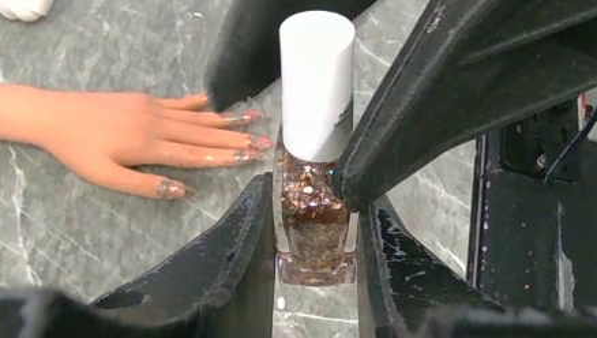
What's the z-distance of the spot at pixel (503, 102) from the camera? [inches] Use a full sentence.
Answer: Relative to the camera, the spot at pixel (503, 102) sits at a depth of 5.3 in.
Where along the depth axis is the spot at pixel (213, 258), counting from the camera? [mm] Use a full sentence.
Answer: Looking through the camera, the spot at pixel (213, 258) is about 96 mm away.
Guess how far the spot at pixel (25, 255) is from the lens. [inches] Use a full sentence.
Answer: The spot at pixel (25, 255) sits 17.6 in from the camera.
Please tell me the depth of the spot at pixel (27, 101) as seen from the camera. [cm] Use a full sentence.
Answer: The distance from the camera to the spot at pixel (27, 101) is 46.6 cm.
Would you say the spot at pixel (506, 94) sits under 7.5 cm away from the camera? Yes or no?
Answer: No
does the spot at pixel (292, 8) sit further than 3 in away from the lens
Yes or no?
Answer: Yes
